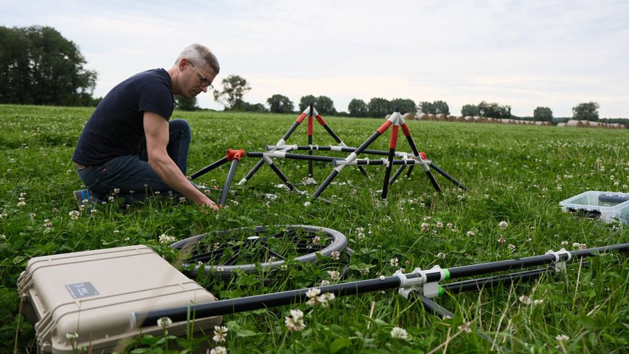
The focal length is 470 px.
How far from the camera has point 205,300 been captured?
1982 mm

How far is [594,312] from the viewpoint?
2.28 m

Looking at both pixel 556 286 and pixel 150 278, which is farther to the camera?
pixel 556 286

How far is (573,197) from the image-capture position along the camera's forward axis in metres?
4.90

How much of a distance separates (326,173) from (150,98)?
3355 mm

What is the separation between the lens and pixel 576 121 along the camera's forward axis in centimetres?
5106

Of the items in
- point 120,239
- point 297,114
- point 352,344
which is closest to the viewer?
point 352,344

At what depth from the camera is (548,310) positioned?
92.7 inches

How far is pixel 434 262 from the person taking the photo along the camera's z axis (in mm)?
3072

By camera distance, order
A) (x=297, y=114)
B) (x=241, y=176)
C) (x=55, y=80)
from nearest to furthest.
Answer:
(x=241, y=176) < (x=297, y=114) < (x=55, y=80)

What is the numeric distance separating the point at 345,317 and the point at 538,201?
3.43 m

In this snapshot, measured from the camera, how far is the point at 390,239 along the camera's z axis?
3.31 meters

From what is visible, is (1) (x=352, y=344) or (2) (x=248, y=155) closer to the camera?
(1) (x=352, y=344)

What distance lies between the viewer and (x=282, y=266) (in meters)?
2.66

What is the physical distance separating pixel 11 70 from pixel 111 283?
78.8 m

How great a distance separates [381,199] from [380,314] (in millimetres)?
2655

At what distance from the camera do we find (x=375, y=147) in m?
9.70

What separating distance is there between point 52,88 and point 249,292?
76.1m

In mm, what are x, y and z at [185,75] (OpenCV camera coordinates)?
(-1159, -912, 4246)

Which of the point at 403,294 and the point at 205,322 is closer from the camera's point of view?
the point at 205,322

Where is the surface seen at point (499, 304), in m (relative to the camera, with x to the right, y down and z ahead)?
(1.00, 0.69, 2.55)

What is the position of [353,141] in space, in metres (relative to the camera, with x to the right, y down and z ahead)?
(0.91, -0.81, 10.87)

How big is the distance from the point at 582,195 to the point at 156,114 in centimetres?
436
